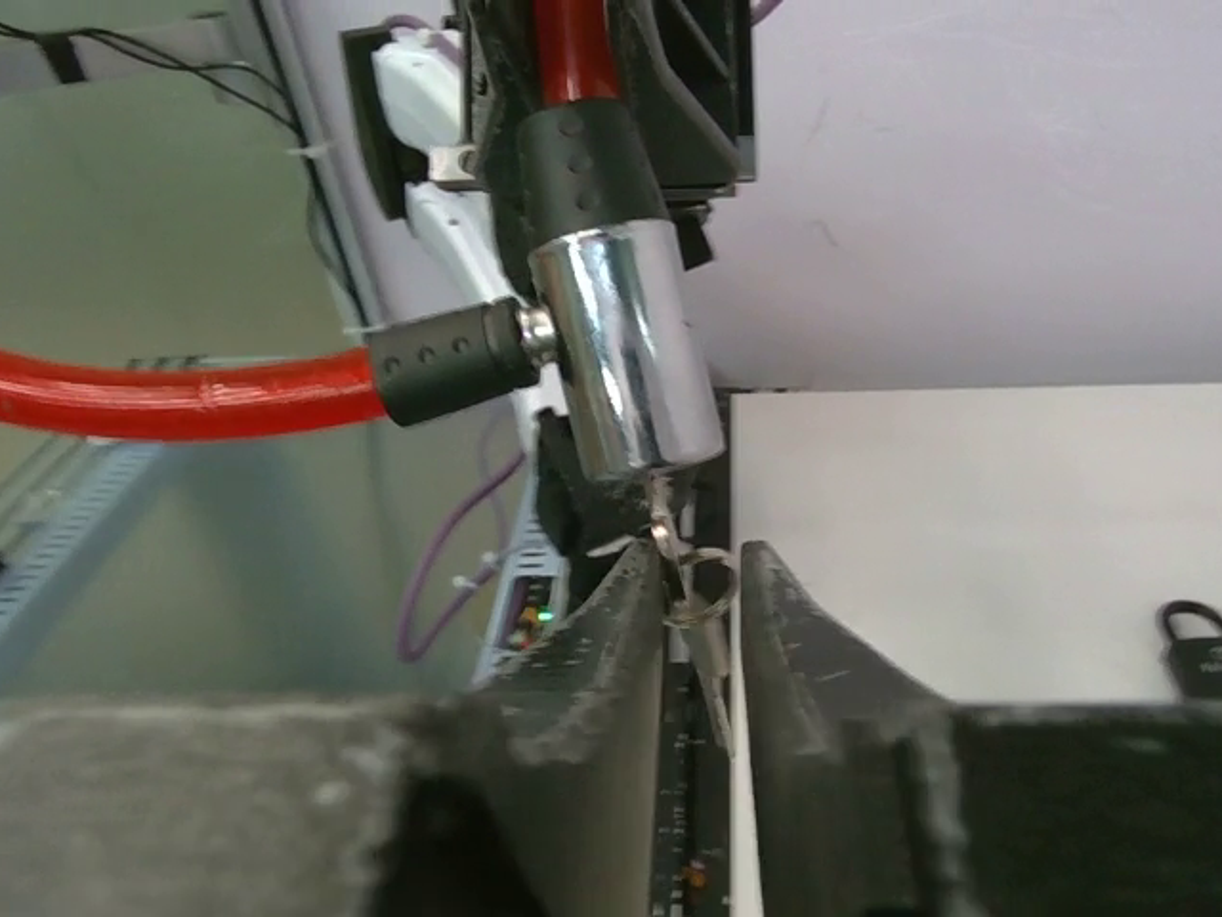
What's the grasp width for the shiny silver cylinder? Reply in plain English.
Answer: About 21 millimeters.
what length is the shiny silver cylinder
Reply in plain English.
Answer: Maybe 39 millimeters.
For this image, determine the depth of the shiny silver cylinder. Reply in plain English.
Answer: 130 millimeters or so.
